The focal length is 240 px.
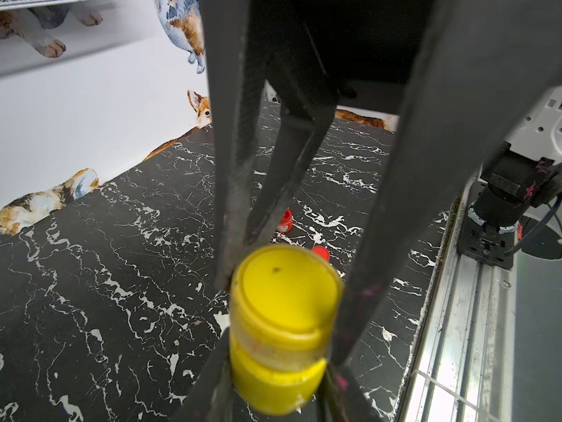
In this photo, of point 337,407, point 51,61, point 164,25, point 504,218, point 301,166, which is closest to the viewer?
point 337,407

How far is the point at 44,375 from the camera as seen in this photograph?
300 millimetres

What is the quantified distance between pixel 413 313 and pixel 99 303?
46.6cm

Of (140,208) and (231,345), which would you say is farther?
(140,208)

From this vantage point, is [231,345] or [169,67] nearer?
[231,345]

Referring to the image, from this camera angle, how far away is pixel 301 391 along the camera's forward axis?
6.6cm

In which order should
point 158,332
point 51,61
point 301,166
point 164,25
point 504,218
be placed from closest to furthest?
point 301,166
point 158,332
point 504,218
point 51,61
point 164,25

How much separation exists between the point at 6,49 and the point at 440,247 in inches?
32.80

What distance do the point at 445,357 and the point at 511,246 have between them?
226mm

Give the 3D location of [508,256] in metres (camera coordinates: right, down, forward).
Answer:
(0.358, 0.067, 0.379)

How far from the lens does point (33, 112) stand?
1.513 ft

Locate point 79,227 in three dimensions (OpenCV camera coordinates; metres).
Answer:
(-0.411, 0.030, 0.474)

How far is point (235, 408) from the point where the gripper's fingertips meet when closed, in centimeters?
24.6

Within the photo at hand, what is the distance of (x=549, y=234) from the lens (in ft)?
1.36

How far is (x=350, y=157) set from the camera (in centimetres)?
59.8

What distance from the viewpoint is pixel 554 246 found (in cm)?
39.8

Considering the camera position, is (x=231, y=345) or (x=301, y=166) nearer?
(x=231, y=345)

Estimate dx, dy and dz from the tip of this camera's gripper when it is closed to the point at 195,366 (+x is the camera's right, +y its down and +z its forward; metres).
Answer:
(-0.107, 0.136, 0.206)

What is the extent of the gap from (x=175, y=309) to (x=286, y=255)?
344 millimetres

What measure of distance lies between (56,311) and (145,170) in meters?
0.34

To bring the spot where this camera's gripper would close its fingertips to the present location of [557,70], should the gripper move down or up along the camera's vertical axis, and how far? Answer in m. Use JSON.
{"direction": "up", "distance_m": 0.063}

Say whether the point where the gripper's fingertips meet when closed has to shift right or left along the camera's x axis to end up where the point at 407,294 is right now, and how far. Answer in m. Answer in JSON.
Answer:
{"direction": "right", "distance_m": 0.189}

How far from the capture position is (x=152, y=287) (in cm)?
37.7

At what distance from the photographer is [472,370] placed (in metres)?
0.29

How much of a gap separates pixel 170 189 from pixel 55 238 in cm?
22.7

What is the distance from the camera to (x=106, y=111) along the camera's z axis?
0.56 metres

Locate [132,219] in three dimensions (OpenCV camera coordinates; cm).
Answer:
(-30.7, 1.6, 48.1)
